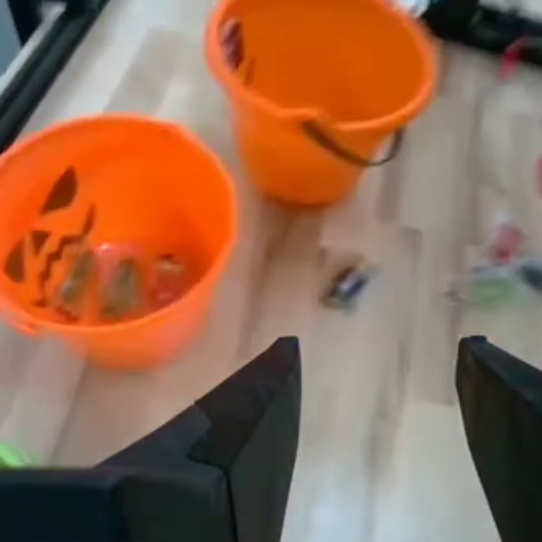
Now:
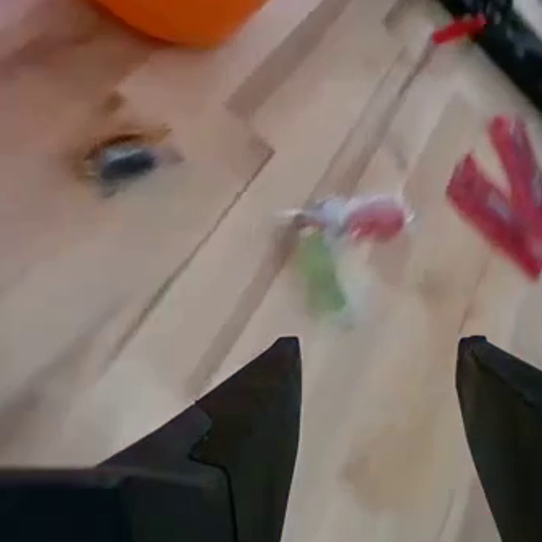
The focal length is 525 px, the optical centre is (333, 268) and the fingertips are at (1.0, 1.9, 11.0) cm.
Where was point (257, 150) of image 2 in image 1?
[409, 236]
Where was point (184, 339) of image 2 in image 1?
[432, 377]
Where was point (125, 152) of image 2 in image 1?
[349, 281]
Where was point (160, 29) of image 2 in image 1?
[319, 197]
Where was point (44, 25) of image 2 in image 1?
[266, 231]
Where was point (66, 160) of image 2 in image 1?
[322, 302]
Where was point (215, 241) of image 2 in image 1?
[418, 307]
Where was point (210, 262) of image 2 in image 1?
[422, 324]
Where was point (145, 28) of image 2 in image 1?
[312, 201]
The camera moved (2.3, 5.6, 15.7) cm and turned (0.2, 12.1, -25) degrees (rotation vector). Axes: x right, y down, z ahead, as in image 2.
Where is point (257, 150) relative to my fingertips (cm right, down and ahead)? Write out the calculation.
In image 1: (409, 236)
Lens distortion: small
Without the rotation = (409, 236) rotated by (-0.2, -12.1, 25) degrees = (307, 249)
Disparity in y = 249 − 150 = 99 px
Pixels from centre = 249 − 268 = -19 px
Depth = (focal length × move down − pixels from centre × move ahead) ÷ disparity = (525 × 5.6 − (-19) × 15.7) ÷ 99 = (2940 − (-298.3)) ÷ 99 = 3238.3 ÷ 99 = 32.7 cm
Right of the camera = (x − centre x) × depth ÷ focal length = (257 − 333) × 32.7 ÷ 525 = -4.7 cm
Down from the camera = (y − centre y) × depth ÷ focal length = (150 − 268) × 32.7 ÷ 525 = -7.3 cm
From the fingertips = (right, down, depth) − fingertips = (-4.7, -7.3, 32.7) − (1.0, 1.9, 11.0) = (-5.7, -9.2, 21.7) cm
Would the fingertips close on that exact spot? no
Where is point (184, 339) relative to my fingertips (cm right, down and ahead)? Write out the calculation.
In image 1: (432, 377)
Lens distortion: small
Without the rotation = (432, 377) rotated by (-0.2, -12.1, 25) degrees = (268, 386)
Disparity in x = 268 − 184 = 84 px
Pixels from centre = 268 − 333 = -65 px
Depth = (focal length × move right − pixels from centre × move ahead) ÷ disparity = (525 × 2.3 − (-65) × 15.7) ÷ 84 = (1207.5 − (-1020.5)) ÷ 84 = 2228 ÷ 84 = 26.5 cm
Right of the camera = (x − centre x) × depth ÷ focal length = (184 − 333) × 26.5 ÷ 525 = -7.5 cm
Down from the camera = (y − centre y) × depth ÷ focal length = (339 − 268) × 26.5 ÷ 525 = 3.6 cm
From the fingertips = (right, down, depth) − fingertips = (-7.5, 3.6, 26.5) − (1.0, 1.9, 11.0) = (-8.5, 1.7, 15.5) cm
Would the fingertips close on that exact spot? no
